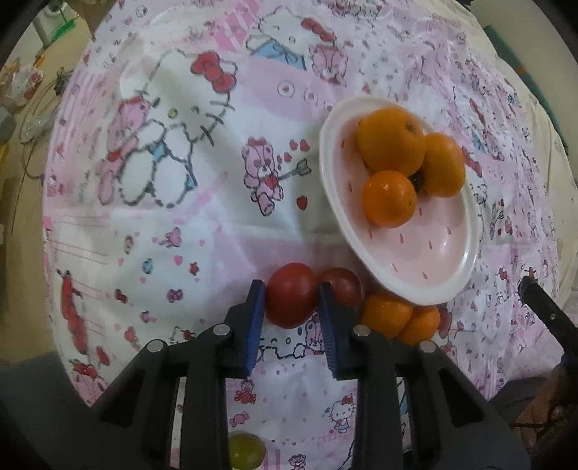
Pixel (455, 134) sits 8.8 inches from the camera.
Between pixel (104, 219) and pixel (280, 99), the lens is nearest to pixel (104, 219).
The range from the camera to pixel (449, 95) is 9.7 inches.
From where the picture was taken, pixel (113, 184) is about 4.2 inches away.
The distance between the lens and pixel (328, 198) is 5.2 inches.
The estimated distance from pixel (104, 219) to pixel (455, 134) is 15.2 inches.
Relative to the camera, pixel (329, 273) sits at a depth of 5.5 inches.
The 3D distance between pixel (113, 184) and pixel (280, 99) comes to 5.3 inches.
